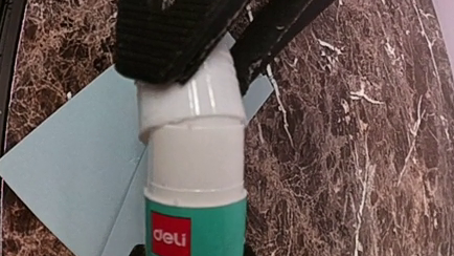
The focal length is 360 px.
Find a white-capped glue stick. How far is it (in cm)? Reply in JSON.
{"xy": [193, 123], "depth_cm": 7.1}
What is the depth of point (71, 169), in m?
0.219
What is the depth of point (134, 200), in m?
0.232
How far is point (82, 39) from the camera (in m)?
0.258
